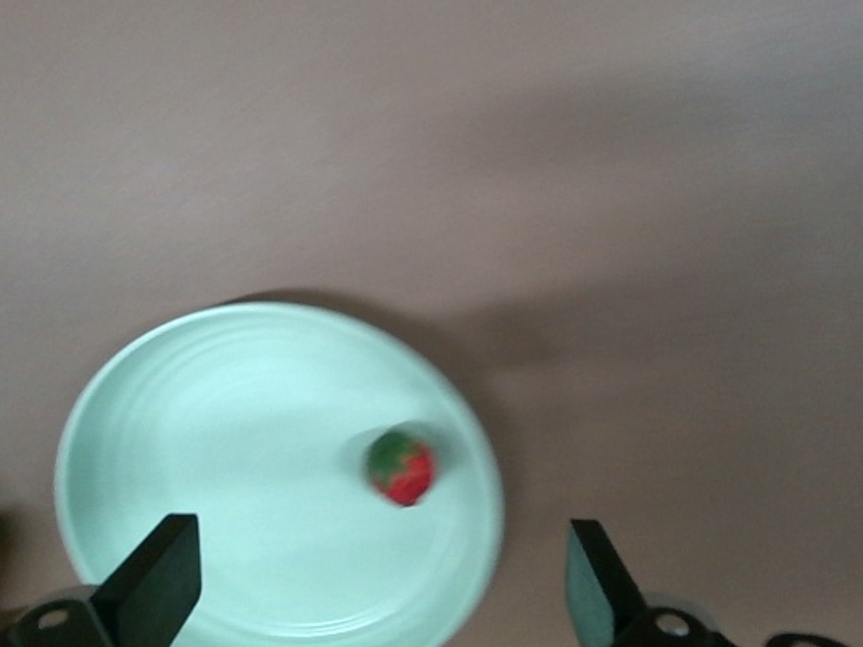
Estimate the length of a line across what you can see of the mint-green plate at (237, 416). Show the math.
True span: about 19.8 cm
Edge pixels: (126, 346), (438, 646)
Span in pixels = sqrt((438 - 126)^2 + (646 - 346)^2) = 433 px
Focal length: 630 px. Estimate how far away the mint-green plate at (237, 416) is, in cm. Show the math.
Distance = focal length * true span / span in pixels = 630 * 19.8 / 433 = 28.8 cm
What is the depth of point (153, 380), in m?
0.277
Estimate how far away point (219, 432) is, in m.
0.290
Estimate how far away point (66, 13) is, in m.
0.252
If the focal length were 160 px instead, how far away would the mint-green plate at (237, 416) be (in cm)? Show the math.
Distance = focal length * true span / span in pixels = 160 * 19.8 / 433 = 7.3 cm
